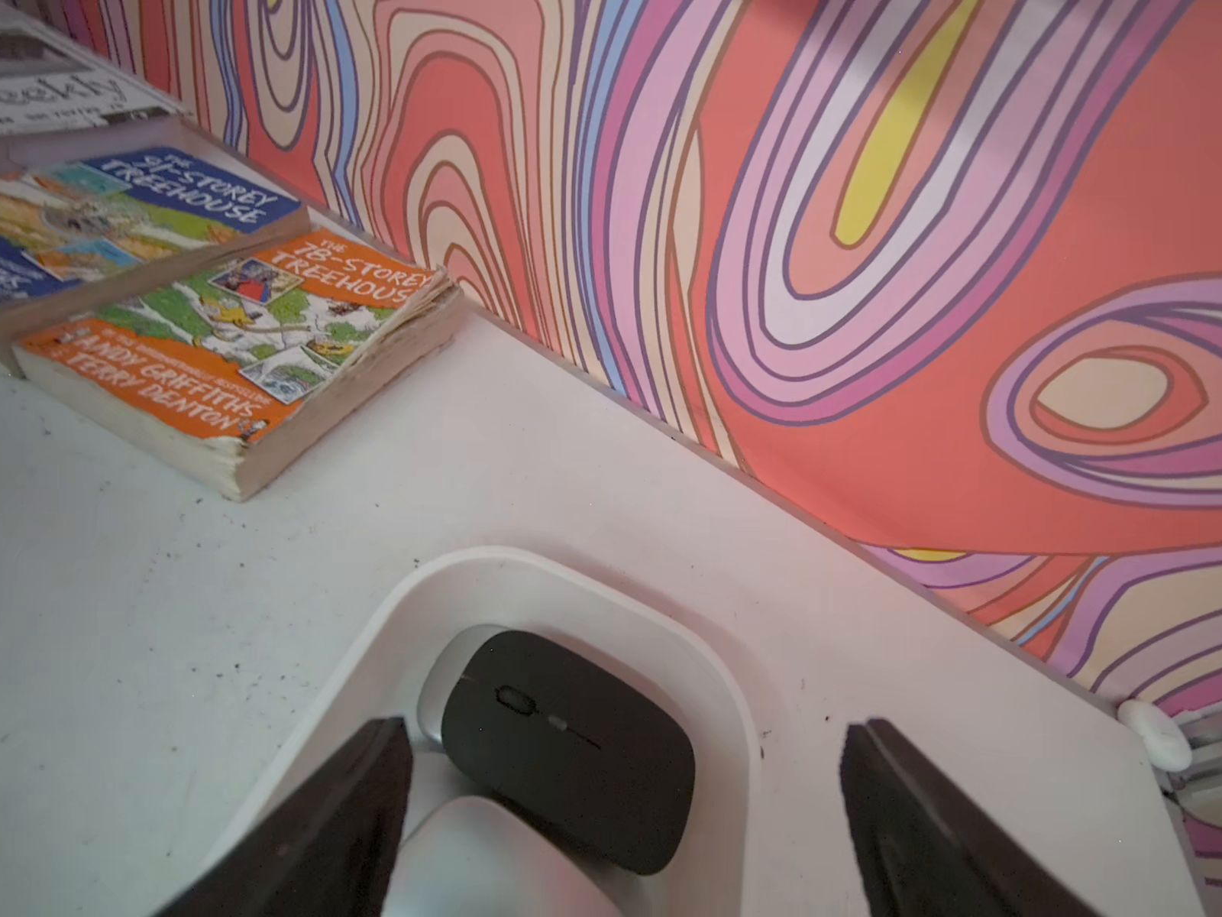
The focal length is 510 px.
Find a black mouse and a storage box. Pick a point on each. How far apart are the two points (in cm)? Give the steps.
Black mouse: at (567, 746), depth ≈ 20.4 cm
Storage box: at (548, 571), depth ≈ 23.5 cm
Difference across the image ≈ 5.9 cm
Depth difference = 23.5 − 20.4 = 3.1 cm
Distance = √(difference across the image² + depth difference²) = √(5.9² + 3.1²) = 6.7 cm
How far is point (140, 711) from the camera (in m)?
0.202
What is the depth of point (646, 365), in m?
0.453
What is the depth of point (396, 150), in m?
0.442
